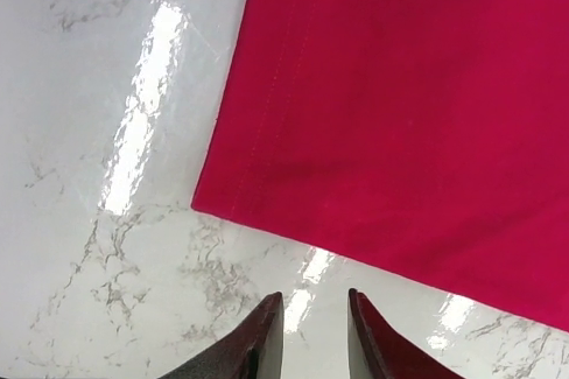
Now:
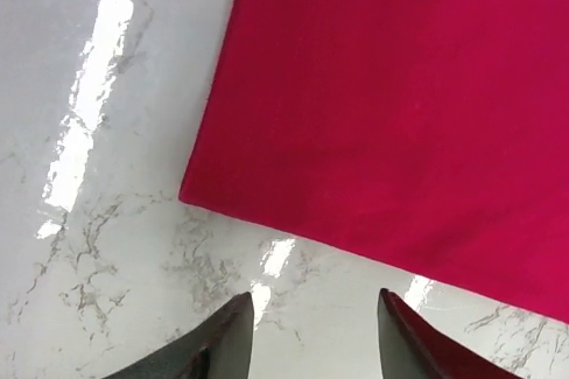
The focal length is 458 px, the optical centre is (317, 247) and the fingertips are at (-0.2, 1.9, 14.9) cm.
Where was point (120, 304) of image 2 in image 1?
[142, 301]
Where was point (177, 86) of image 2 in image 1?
[191, 110]
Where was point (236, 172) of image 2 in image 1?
[243, 185]
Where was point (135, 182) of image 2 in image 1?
[155, 194]
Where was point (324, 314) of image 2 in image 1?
[327, 316]
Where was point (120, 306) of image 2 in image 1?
[142, 302]
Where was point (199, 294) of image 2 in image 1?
[212, 294]
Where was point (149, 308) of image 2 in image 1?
[168, 305]
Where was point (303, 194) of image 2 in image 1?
[305, 204]
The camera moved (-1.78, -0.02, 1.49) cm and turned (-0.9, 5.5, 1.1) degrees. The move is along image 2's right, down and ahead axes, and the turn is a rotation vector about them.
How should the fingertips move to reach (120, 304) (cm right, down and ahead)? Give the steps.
In image 1: (142, 301)
Lens distortion: small
With the camera's turn undone = (142, 301) rotated by (0.9, -5.5, -1.1) degrees = (91, 300)
Shift in x = 91 - 120 = -29 px
Pixels from centre = 91 - 317 = -226 px
Depth = (focal length · move right - pixels from centre · move ahead) / shift = (458 · (-1.78) - (-226) · 1.49) / (-29) = (-815.24 - (-336.74)) / (-29) = -478.5 / (-29) = 16.5 cm
Right of the camera = (x - centre x) · depth / focal length = (120 - 317) · 16.5 / 458 = -7.1 cm
Down from the camera = (y - centre y) · depth / focal length = (304 - 247) · 16.5 / 458 = 2.1 cm
From the fingertips = (right, down, depth) - fingertips = (-7.1, 2.1, 16.5) - (-0.2, 1.9, 14.9) = (-6.9, 0.2, 1.6) cm
Between the fingers? no
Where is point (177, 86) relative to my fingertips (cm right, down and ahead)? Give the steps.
In image 1: (191, 110)
Lens distortion: small
With the camera's turn undone = (191, 110) rotated by (0.9, -5.5, -1.1) degrees = (139, 101)
Shift in x = 139 - 177 = -38 px
Pixels from centre = 139 - 317 = -178 px
Depth = (focal length · move right - pixels from centre · move ahead) / shift = (458 · (-1.78) - (-178) · 1.49) / (-38) = (-815.24 - (-265.22)) / (-38) = -550.02 / (-38) = 14.5 cm
Right of the camera = (x - centre x) · depth / focal length = (177 - 317) · 14.5 / 458 = -4.4 cm
Down from the camera = (y - centre y) · depth / focal length = (86 - 247) · 14.5 / 458 = -5.1 cm
From the fingertips = (right, down, depth) - fingertips = (-4.4, -5.1, 14.5) - (-0.2, 1.9, 14.9) = (-4.2, -7.0, -0.4) cm
Between the fingers? no
